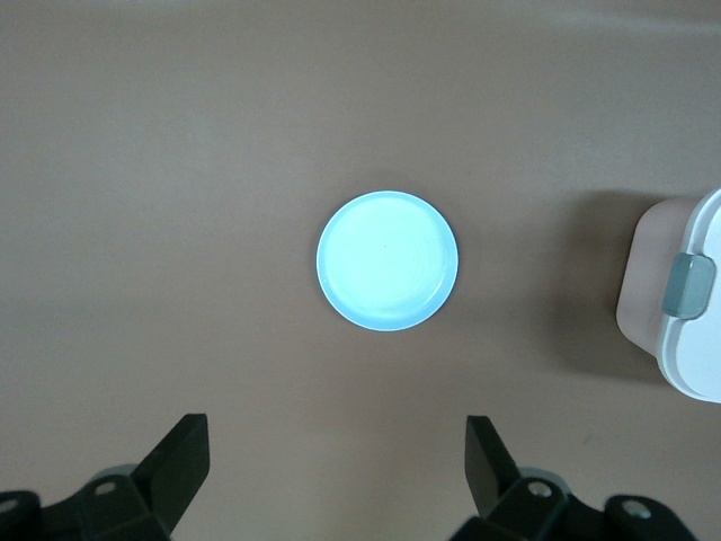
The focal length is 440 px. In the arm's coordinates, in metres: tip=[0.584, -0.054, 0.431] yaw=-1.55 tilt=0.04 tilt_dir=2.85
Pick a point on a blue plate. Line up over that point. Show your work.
Blue plate: pixel (386, 262)
Spot straight below the gripper: (360, 280)
Offset right in the image ≈ 0.036 m
Offset up in the image ≈ 0.024 m
Image right, in the arm's axes = (cos(yaw), sin(yaw)) = (cos(-1.55), sin(-1.55)) = (0.021, -1.000)
Image up, in the arm's axes = (-sin(yaw), cos(yaw)) = (1.000, 0.021)
Move = offset right × image right + offset up × image up = 0.036 × (0.021, -1.000) + 0.024 × (1.000, 0.021) = (0.025, -0.035) m
New position = tip + move = (0.584, -0.054) + (0.025, -0.035) = (0.609, -0.089) m
Distance to move = √(0.025² + (-0.035)²) = 0.043 m
Lined up before moving (within 0.02 m)? 0.043 ≥ 0.02, so no
